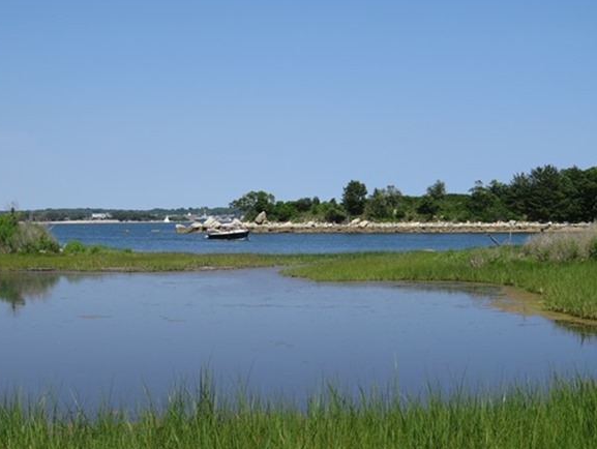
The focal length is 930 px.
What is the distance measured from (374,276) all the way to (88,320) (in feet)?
40.6

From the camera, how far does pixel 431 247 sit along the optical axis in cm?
6495

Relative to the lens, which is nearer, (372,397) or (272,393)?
(372,397)

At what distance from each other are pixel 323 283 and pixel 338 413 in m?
20.9

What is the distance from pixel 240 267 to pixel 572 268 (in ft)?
57.3

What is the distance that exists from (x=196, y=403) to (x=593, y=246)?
2016 cm

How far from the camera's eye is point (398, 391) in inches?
427

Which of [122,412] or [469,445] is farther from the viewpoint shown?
[122,412]

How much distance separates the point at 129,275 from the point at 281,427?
2698 centimetres

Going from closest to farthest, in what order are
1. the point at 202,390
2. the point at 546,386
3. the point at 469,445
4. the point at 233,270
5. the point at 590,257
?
the point at 469,445
the point at 202,390
the point at 546,386
the point at 590,257
the point at 233,270

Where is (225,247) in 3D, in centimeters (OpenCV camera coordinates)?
(-564, 179, 7121)

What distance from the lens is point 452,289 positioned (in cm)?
2577

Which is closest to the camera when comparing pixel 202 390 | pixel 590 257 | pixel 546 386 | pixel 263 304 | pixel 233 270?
pixel 202 390

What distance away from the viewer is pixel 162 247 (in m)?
76.0

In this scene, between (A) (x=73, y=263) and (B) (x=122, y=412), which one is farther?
(A) (x=73, y=263)

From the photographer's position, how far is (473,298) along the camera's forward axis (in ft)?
75.0

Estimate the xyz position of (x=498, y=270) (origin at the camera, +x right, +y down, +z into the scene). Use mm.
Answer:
(6086, 1403, 28200)

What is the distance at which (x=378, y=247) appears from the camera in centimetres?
6753

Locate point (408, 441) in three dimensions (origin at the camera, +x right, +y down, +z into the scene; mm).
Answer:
(817, 1614, 6889)

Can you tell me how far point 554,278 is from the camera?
2307 cm

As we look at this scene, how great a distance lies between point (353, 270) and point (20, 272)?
12695mm

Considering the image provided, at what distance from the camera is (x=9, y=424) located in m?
7.66

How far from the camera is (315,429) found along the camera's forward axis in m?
7.40
